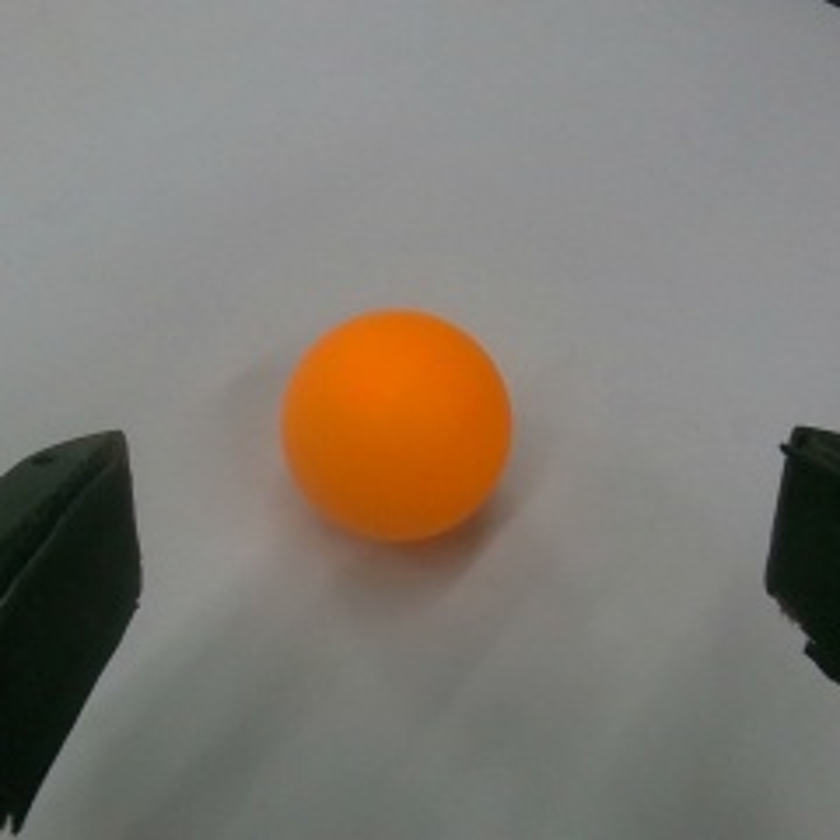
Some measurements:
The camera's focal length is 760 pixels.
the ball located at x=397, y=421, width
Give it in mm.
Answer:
About 38 mm.
